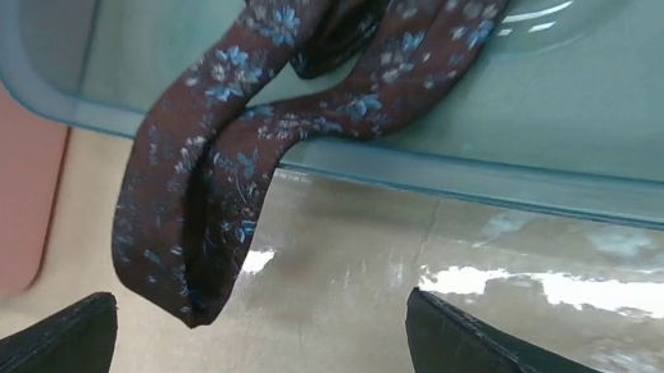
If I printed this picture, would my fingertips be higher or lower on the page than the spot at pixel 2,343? Higher.
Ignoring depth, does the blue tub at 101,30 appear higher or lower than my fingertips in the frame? Higher.
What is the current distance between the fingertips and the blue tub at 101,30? Around 235 mm.
